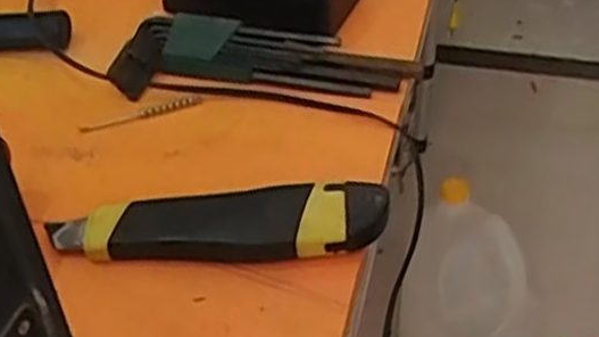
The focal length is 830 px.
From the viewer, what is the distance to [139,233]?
398 mm

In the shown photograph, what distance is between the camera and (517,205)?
1.121 meters

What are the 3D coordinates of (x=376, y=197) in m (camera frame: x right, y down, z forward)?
(0.036, 0.014, 0.393)

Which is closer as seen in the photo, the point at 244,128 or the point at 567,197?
the point at 244,128

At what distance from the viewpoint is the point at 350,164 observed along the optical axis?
1.539 ft

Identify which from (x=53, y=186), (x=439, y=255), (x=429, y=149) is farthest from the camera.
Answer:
(x=429, y=149)

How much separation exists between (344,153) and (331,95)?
0.117ft

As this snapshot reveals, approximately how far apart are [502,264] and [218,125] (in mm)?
450

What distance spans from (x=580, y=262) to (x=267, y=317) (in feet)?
2.735

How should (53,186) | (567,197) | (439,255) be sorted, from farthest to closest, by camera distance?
(567,197) > (439,255) > (53,186)

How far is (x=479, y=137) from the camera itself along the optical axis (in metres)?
1.190

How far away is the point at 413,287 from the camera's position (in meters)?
0.841

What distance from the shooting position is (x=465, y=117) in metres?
1.193

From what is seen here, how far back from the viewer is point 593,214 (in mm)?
1098

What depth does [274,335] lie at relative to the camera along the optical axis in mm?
359

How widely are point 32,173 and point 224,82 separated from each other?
0.394 feet

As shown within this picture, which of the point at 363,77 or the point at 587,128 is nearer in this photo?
the point at 363,77

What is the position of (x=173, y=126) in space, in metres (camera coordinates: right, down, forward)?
(-0.070, -0.023, 0.464)

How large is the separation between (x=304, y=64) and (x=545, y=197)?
2.325 feet

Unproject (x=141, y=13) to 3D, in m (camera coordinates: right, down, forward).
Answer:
(-0.101, -0.100, 0.539)

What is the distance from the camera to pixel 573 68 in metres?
1.281

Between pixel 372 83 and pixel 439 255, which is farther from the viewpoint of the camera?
pixel 439 255

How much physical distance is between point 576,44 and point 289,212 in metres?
1.147
